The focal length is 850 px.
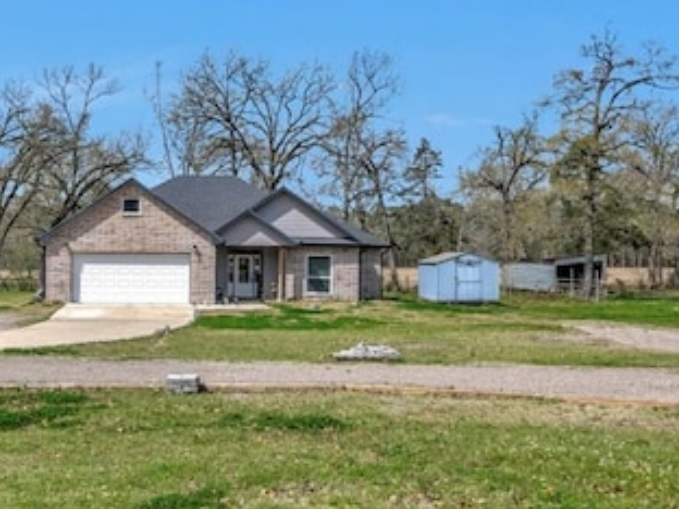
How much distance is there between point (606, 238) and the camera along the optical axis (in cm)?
5174

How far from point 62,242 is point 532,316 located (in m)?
17.0

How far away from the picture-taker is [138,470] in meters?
6.24

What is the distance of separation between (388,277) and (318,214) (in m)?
15.9

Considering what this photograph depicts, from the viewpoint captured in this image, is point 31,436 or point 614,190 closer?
point 31,436

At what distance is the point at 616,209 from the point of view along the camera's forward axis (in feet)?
162

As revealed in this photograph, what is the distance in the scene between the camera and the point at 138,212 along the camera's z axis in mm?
31036

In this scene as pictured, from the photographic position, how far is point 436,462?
22.2 feet

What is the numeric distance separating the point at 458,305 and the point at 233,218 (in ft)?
32.9

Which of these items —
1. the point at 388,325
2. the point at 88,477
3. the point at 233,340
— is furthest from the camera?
the point at 388,325

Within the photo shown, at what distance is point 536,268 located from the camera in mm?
48134

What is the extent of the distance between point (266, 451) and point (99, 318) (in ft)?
65.3

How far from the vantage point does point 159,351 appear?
15820 mm

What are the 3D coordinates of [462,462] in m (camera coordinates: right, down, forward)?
(0.95, 1.64, 6.79)

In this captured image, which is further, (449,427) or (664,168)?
(664,168)

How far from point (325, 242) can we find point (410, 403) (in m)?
25.0

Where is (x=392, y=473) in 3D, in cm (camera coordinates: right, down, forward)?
(39, 165, 640)

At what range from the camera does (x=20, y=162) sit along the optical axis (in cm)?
4595

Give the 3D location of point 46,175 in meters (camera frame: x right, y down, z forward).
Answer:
(-16.88, -4.63, 47.33)

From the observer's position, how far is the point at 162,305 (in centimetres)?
3049

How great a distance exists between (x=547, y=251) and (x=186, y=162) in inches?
941

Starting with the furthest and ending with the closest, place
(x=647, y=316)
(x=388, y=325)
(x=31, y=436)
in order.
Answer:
(x=647, y=316) → (x=388, y=325) → (x=31, y=436)
